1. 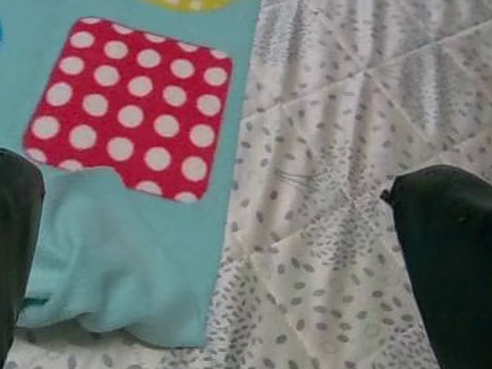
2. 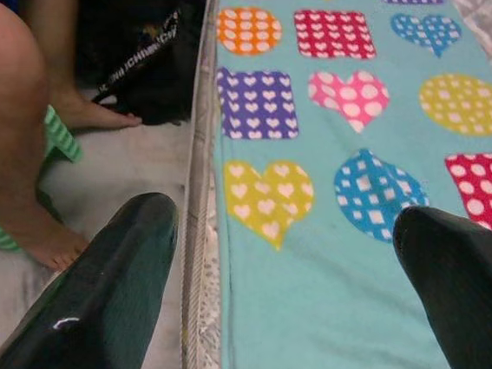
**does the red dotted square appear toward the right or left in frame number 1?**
Left

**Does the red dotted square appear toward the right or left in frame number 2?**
Right

